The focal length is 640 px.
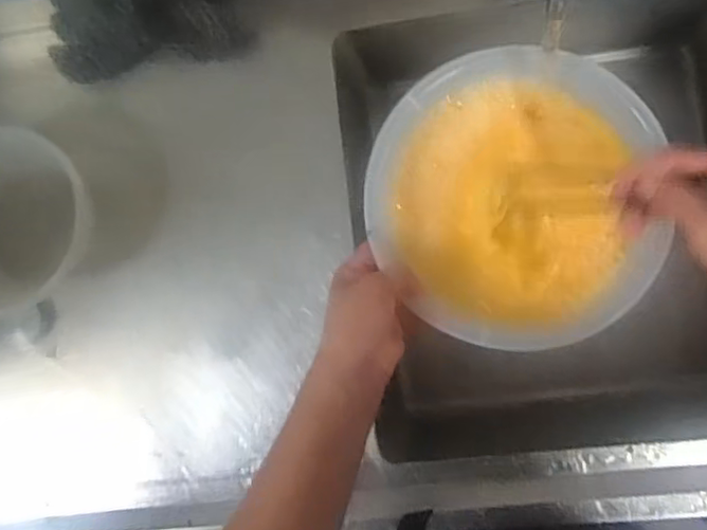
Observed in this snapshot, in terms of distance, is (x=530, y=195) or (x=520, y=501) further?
(x=520, y=501)

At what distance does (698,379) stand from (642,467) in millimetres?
296

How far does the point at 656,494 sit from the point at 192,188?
63.5cm

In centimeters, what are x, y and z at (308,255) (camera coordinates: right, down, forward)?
(-5.4, -1.4, 78.4)

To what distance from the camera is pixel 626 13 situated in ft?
3.11

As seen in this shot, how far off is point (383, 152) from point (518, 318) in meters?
0.19

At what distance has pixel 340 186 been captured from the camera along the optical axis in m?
0.78

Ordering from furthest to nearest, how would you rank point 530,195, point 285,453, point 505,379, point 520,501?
point 505,379 > point 520,501 > point 530,195 > point 285,453

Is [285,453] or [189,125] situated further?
[189,125]

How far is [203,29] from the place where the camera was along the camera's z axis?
772mm

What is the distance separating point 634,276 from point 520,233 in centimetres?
10.5

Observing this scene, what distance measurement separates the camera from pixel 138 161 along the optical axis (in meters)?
0.80

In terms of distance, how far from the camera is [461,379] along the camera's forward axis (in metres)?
1.00

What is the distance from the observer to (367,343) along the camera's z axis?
534 millimetres

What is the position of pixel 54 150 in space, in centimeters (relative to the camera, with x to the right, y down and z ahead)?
(-35.9, -14.0, 77.2)

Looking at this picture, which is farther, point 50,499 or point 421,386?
point 421,386

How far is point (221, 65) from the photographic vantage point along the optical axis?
0.79m

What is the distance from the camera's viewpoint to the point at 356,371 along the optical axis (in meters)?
0.53

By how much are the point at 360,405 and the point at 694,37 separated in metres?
0.76

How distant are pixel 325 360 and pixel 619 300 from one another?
25.6cm

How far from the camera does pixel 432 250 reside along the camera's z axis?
0.60 m

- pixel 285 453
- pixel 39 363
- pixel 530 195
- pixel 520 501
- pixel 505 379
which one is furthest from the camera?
pixel 505 379

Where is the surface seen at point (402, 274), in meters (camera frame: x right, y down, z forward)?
(0.043, 0.007, 0.562)
